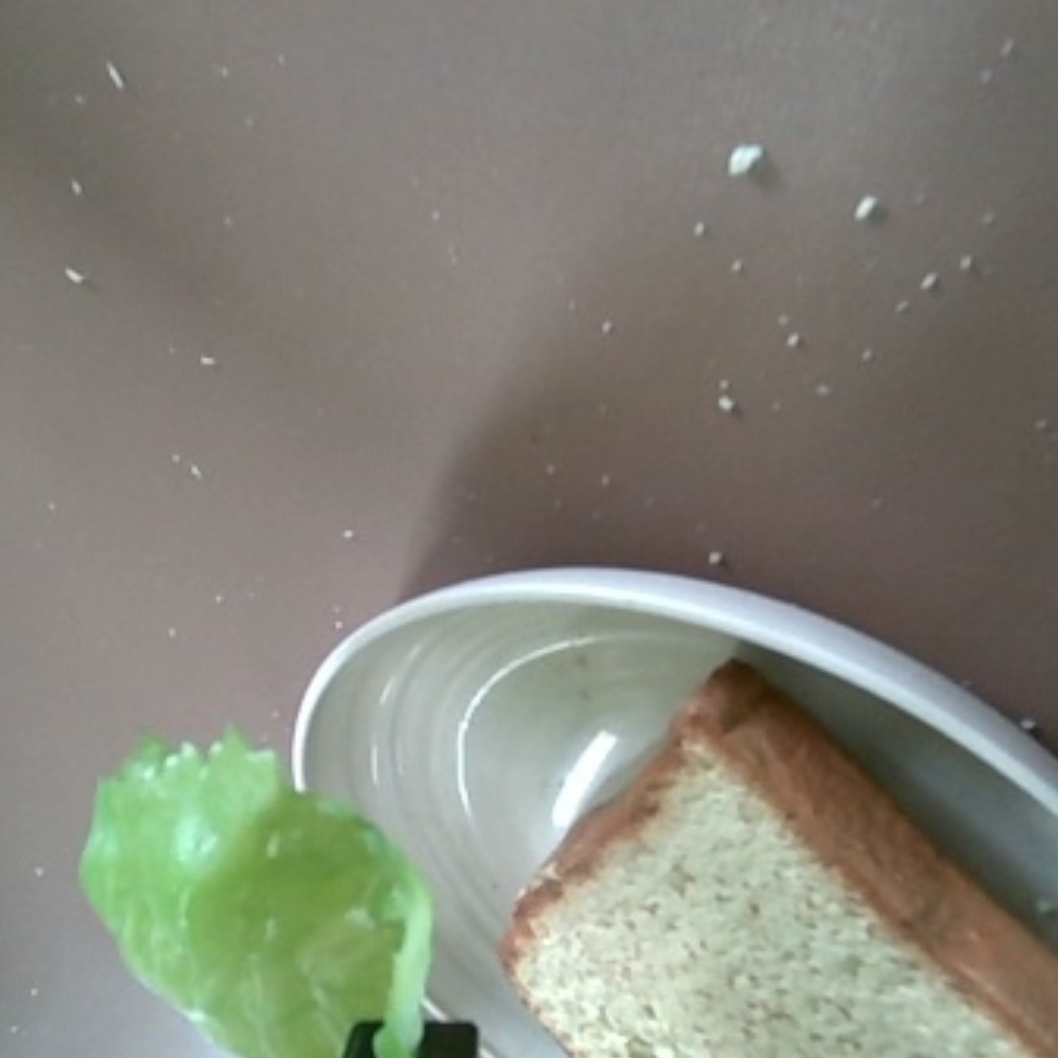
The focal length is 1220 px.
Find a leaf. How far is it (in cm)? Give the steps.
Pixel: (259, 908)
Opposite edges: (184, 1012), (392, 845)
Apparent size = √((392 - 184)² + (1012 - 845)²) = 267 px
Actual size ≈ 3.8 cm
Distance from the camera = focal length · actual size / apparent size = 1220 · 3.8 / 267 = 17.4 cm
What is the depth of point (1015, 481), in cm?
17.8
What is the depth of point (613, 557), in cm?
22.7
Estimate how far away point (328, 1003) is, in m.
0.163
